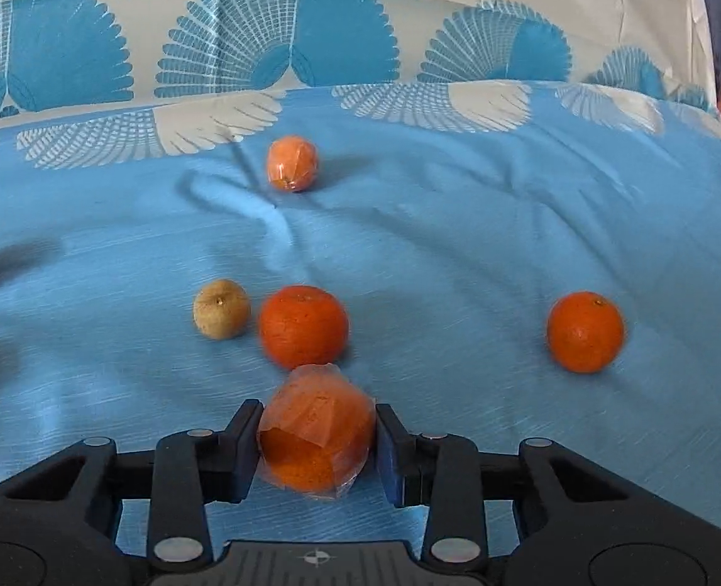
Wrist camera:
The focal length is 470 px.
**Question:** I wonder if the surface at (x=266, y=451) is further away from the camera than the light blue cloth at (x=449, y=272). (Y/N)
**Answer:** N

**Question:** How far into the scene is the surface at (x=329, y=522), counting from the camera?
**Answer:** Estimated at 13.5 cm.

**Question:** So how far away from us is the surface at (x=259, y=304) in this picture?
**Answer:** Roughly 21.7 cm from the viewpoint.

